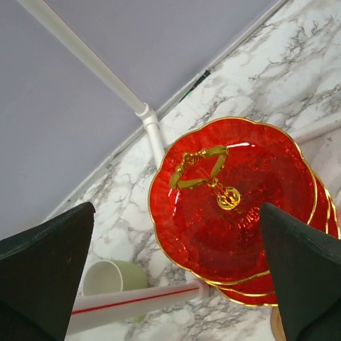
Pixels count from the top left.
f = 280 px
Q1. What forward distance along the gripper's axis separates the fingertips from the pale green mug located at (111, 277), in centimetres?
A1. The pale green mug located at (111, 277) is 9.3cm ahead.

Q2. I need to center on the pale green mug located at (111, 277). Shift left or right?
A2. My answer: left.

